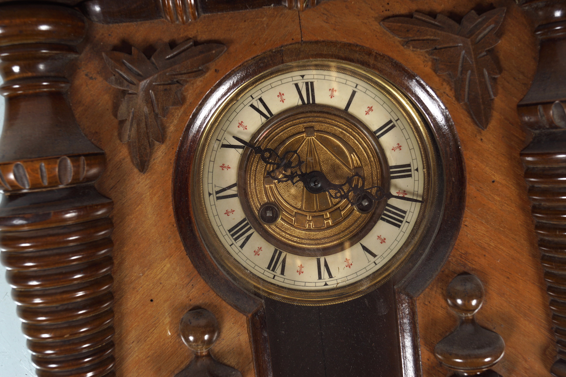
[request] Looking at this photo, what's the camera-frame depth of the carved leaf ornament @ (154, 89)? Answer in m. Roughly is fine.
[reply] roughly 0.35 metres
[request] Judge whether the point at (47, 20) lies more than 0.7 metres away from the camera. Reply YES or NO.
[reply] NO
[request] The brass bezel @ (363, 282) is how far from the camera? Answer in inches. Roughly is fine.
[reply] roughly 16 inches
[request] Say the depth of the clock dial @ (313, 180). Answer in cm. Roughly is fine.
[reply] roughly 38 centimetres
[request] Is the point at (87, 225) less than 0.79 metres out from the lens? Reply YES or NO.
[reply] YES
